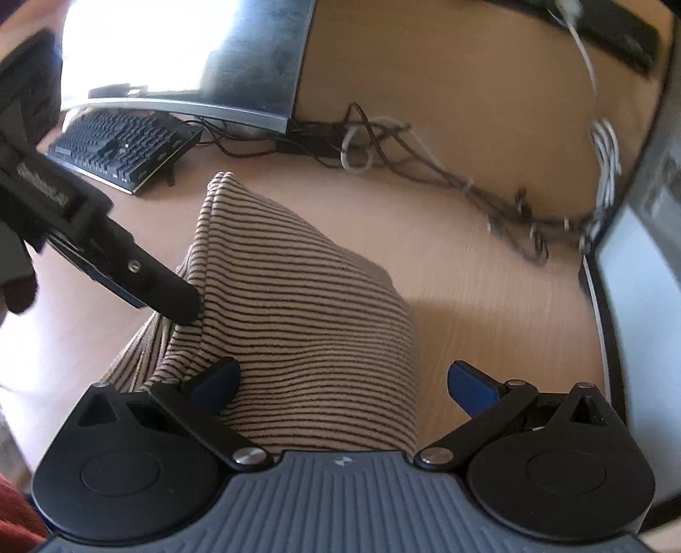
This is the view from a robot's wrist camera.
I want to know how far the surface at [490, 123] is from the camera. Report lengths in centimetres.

35.7

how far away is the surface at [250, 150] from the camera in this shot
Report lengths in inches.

17.1

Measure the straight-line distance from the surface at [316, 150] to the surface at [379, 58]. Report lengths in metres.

0.172

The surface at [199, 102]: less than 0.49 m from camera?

yes

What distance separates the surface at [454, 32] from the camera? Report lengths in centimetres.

29.9

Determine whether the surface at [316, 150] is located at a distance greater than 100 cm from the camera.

no

